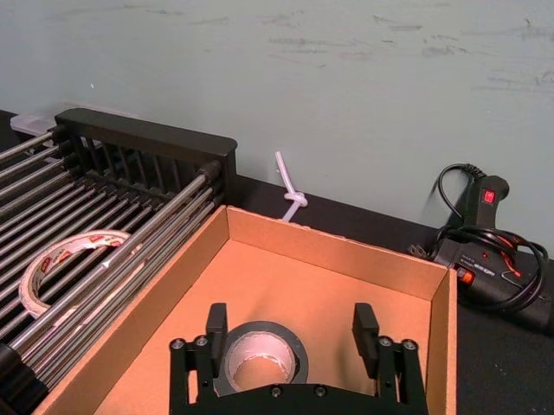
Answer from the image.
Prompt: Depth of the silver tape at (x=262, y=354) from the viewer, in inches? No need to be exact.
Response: It's about 9 in away.

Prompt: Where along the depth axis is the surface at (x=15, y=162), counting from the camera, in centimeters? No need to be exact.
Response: Its depth is about 38 cm.

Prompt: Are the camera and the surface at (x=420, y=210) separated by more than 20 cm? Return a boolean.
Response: true

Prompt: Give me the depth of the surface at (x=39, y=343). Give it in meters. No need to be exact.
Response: Somewhere near 0.18 m.

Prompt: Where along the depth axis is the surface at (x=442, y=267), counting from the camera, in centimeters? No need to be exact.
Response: That's 26 cm.

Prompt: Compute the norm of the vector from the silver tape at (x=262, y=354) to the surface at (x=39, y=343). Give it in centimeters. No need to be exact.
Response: Approximately 13 cm.

